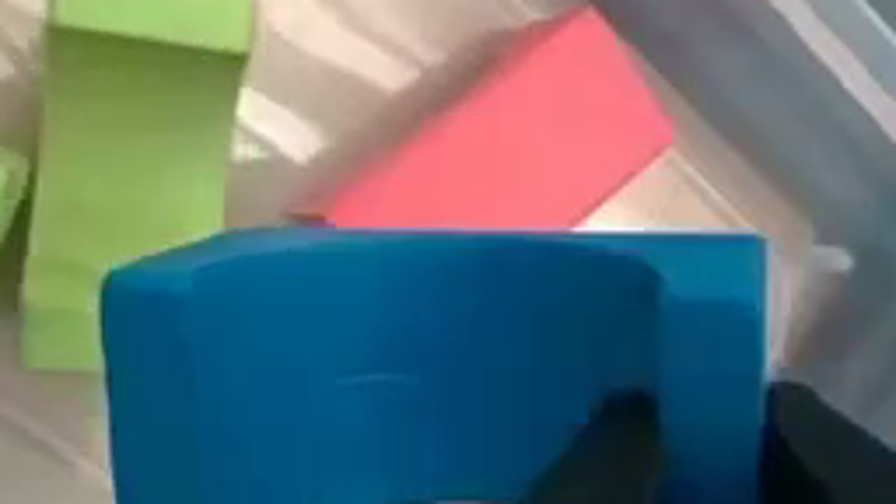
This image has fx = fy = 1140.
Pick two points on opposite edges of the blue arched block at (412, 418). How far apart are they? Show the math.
Actual size: about 6.1 cm
Edges: (108, 415), (759, 423)
Apparent size = sqrt((759 - 108)^2 + (423 - 415)^2) = 651 px
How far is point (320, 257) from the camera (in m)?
0.117
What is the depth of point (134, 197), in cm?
17.5
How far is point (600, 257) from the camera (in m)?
0.114
